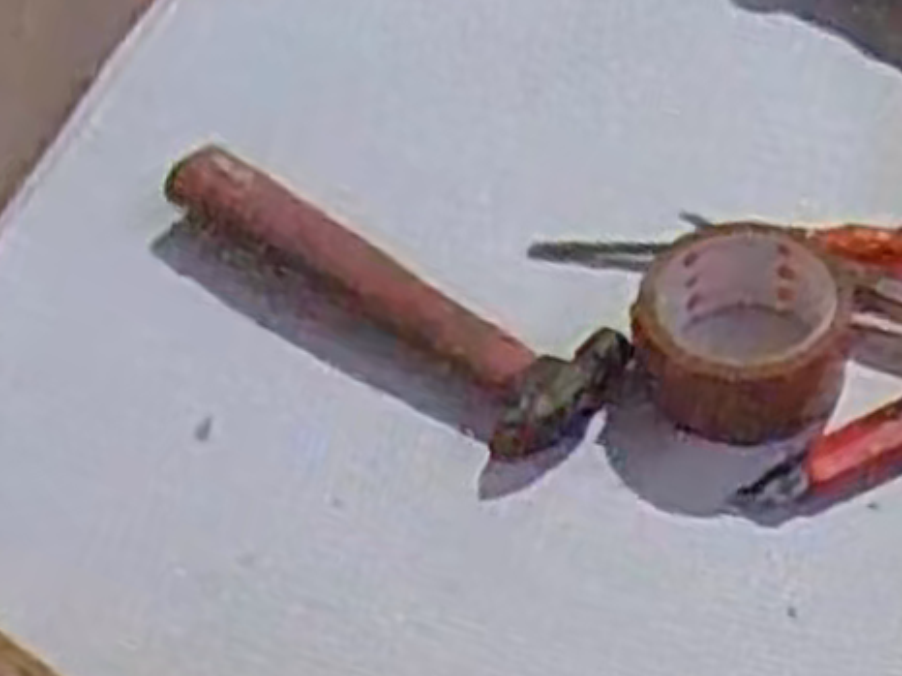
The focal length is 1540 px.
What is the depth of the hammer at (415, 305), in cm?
76.4
